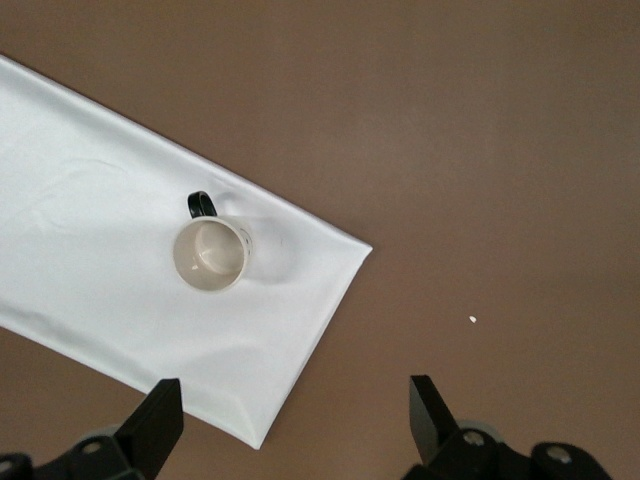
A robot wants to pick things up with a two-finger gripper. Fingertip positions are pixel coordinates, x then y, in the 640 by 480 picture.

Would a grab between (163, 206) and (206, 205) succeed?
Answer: No

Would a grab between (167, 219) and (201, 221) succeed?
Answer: No

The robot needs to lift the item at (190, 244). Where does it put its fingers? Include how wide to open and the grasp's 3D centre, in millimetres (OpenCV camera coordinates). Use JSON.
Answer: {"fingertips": [[162, 260], [205, 262]], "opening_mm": 55, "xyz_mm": [-178, 26, 497]}

